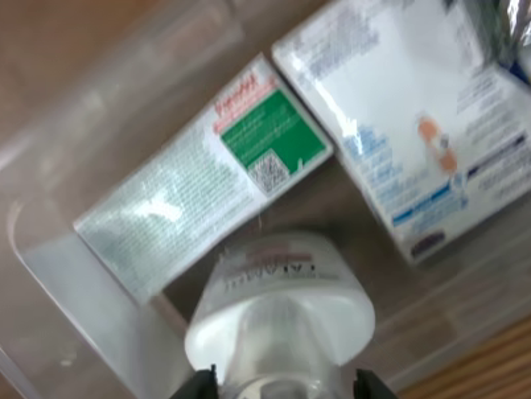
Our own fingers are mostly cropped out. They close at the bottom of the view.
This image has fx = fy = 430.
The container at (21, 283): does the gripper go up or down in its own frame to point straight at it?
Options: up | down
down

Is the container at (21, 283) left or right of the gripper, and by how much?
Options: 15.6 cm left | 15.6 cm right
15.6 cm left

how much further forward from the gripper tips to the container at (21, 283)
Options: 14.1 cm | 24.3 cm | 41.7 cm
14.1 cm

